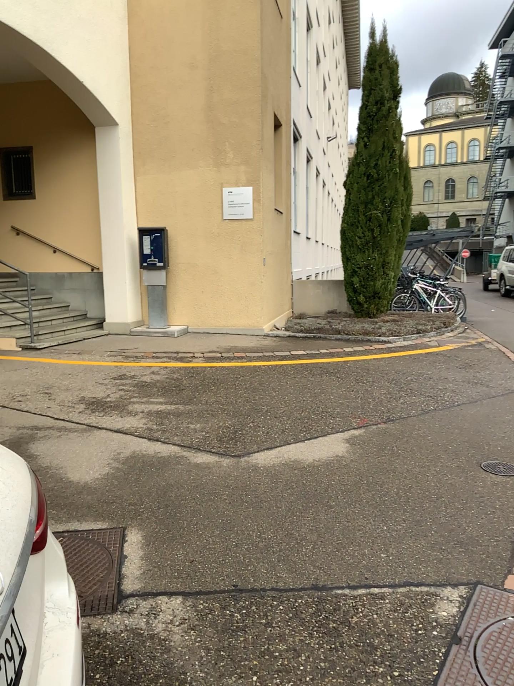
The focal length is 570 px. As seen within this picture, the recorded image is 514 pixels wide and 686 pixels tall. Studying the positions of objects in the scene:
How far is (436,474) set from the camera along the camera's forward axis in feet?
12.7

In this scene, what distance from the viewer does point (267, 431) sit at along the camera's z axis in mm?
4906

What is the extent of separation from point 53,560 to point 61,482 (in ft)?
6.51

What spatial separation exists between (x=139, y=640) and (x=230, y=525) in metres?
0.98

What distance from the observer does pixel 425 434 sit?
15.4ft

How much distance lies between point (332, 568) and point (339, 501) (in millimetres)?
738

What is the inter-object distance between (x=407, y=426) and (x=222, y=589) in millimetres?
2809

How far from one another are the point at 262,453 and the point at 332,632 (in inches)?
82.0

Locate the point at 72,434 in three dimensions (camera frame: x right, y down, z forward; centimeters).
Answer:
(-152, 82, 472)

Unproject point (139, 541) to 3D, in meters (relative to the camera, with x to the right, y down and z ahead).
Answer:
(-0.60, 1.07, 2.95)

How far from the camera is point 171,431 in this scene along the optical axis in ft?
15.8

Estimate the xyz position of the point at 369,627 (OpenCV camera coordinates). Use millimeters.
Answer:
(463, 1188, 2324)

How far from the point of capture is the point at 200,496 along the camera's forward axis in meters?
3.51

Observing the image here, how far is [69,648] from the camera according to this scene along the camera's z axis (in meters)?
1.59

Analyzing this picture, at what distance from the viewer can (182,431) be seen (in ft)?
15.9

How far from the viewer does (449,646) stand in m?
2.23

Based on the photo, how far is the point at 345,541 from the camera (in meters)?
2.98

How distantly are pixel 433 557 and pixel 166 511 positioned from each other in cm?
148
